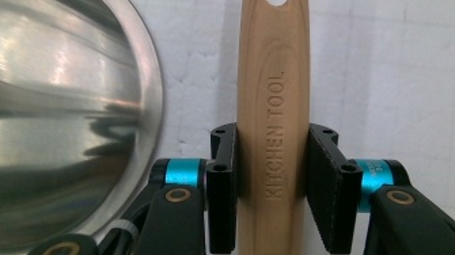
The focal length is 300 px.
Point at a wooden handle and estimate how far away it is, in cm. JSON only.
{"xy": [273, 41], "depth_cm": 8.7}
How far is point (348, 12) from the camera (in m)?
0.132
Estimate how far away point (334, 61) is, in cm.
13.2
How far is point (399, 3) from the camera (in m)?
0.131
